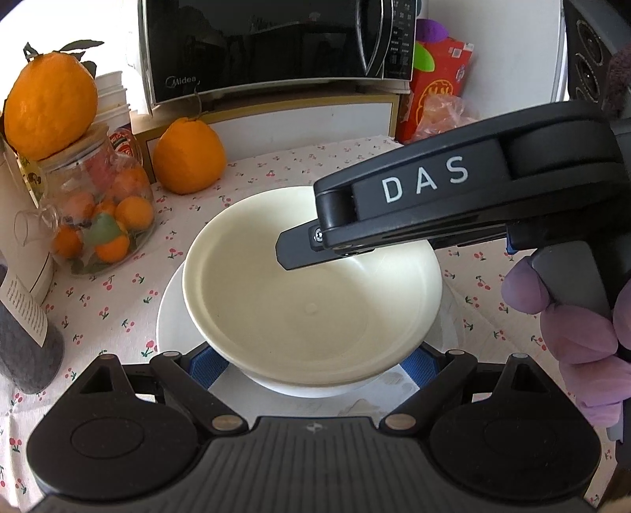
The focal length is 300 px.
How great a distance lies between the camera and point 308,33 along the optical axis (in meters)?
0.319

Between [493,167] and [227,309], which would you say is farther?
[227,309]

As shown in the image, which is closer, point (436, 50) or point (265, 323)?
point (265, 323)

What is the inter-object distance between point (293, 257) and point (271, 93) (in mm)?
427

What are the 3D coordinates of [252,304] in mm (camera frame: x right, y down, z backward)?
(-30, 18, -145)

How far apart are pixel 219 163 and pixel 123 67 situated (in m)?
0.201

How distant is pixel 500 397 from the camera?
61 millimetres

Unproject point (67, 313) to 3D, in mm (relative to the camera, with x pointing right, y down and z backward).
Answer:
(-219, 40, -192)

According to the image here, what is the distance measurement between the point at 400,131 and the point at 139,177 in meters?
0.653

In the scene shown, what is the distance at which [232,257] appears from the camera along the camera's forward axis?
143 mm

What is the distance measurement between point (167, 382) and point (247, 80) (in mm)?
378

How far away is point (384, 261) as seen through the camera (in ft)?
0.475

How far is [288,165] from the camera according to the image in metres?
0.396

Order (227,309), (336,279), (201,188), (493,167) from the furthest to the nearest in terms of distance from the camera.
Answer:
(201,188) > (336,279) > (227,309) > (493,167)

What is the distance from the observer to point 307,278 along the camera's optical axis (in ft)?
0.538

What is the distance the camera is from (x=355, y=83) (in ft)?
1.537

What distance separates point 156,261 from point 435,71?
720mm

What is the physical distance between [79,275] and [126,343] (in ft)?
0.380

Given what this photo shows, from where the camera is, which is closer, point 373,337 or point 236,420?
point 236,420

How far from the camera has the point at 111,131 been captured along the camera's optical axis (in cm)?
25.4

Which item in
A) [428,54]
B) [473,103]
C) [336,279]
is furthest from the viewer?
[473,103]

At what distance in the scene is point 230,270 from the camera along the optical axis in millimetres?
140

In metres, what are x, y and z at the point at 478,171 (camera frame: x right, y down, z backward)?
(0.034, -0.020, -0.050)
